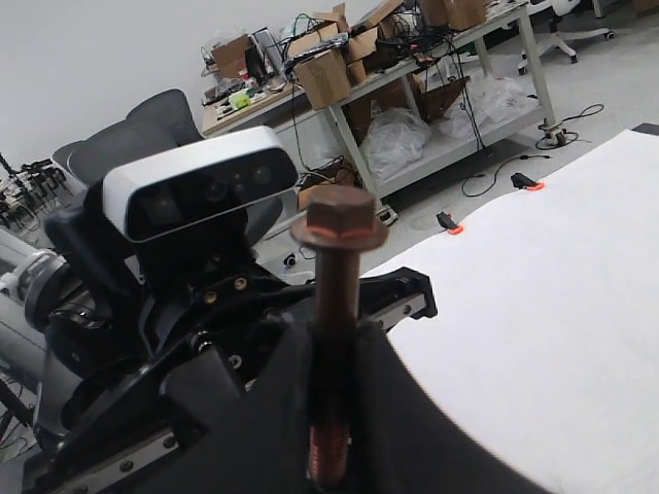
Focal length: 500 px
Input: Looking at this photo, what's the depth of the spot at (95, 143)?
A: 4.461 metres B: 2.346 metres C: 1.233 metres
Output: B: 2.346 metres
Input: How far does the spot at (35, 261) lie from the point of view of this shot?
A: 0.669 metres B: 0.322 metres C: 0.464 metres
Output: B: 0.322 metres
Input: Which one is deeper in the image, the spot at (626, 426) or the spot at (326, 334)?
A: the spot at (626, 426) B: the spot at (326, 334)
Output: A: the spot at (626, 426)
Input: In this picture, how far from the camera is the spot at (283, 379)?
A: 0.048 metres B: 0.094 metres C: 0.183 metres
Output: B: 0.094 metres
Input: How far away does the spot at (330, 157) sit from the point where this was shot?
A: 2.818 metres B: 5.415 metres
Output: A: 2.818 metres
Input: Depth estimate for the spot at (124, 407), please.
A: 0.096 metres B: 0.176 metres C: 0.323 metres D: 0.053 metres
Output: B: 0.176 metres
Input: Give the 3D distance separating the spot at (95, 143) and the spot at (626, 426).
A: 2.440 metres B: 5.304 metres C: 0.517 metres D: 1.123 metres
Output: A: 2.440 metres
